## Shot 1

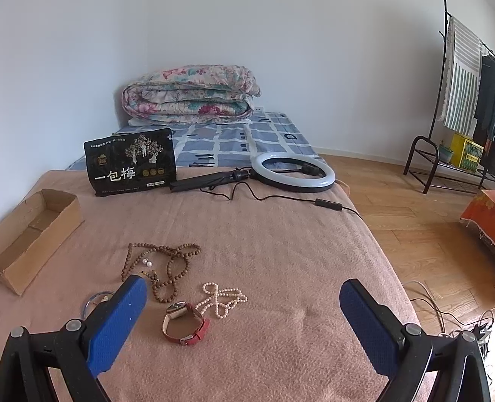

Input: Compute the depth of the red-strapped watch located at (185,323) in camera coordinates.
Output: about 0.28 metres
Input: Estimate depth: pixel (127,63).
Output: about 1.10 metres
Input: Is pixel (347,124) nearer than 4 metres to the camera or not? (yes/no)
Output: yes
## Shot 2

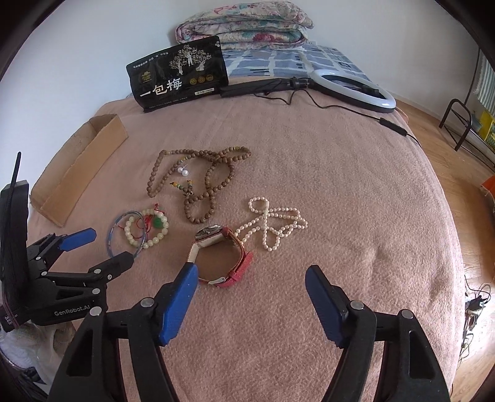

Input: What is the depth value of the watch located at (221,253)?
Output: about 0.19 metres
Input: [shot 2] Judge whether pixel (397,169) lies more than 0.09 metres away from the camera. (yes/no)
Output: yes
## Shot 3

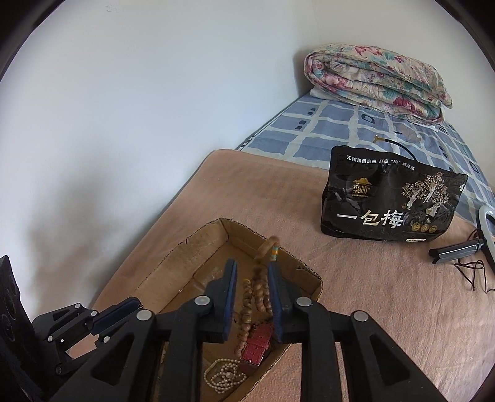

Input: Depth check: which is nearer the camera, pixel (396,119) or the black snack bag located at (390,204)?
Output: the black snack bag located at (390,204)
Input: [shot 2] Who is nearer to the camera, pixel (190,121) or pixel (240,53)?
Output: pixel (190,121)
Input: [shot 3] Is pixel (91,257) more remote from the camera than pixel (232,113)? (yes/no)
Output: no
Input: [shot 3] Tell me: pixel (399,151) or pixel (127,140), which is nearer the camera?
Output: pixel (127,140)
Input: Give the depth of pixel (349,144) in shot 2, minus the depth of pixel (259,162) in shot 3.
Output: -0.16 metres
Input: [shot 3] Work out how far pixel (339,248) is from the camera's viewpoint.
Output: about 0.27 metres
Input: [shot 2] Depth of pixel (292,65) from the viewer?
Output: about 0.55 metres
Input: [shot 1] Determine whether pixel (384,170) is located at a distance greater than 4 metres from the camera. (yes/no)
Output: no
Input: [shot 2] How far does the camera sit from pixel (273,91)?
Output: about 0.37 metres
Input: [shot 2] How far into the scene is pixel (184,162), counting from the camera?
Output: about 0.27 metres
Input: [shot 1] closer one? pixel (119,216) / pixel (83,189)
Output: pixel (119,216)
